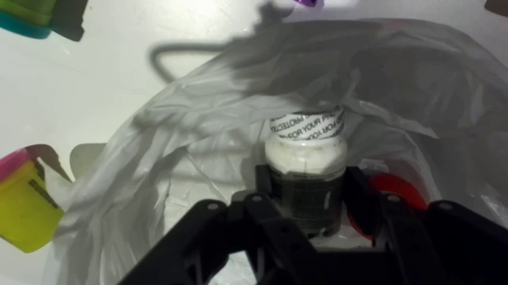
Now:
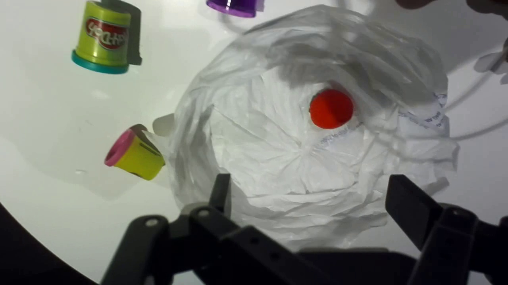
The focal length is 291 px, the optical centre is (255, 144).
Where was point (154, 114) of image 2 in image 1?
[79, 137]
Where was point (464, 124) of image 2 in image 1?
out of view
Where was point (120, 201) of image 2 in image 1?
out of view
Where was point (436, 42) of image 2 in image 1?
out of view
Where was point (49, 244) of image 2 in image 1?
out of view
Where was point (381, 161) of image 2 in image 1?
out of view
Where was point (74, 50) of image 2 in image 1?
out of view
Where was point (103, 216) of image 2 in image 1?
out of view
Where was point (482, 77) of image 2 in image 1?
out of view
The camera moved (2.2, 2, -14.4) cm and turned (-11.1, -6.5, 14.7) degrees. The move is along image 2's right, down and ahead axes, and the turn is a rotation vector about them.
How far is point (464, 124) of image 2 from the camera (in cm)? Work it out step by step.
In image 1: out of view, so can't triangulate
Depth by eye ≈ 35.7 cm
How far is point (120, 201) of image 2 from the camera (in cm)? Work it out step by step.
In image 1: out of view, so can't triangulate
Depth by eye ≈ 44.2 cm
